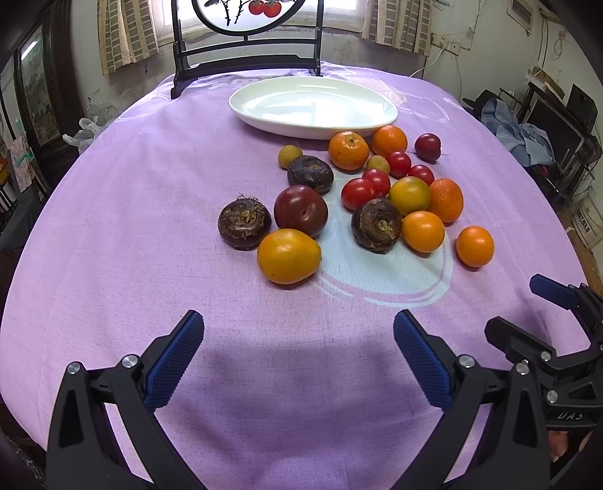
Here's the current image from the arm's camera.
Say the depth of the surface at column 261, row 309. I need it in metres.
0.151 metres.
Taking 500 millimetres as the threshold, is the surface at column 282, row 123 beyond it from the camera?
No.
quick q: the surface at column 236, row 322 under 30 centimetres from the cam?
Yes.
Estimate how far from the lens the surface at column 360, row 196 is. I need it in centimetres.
18.7 centimetres.
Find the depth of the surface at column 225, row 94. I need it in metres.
0.363 metres.
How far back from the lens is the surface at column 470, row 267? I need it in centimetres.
17.3 centimetres.
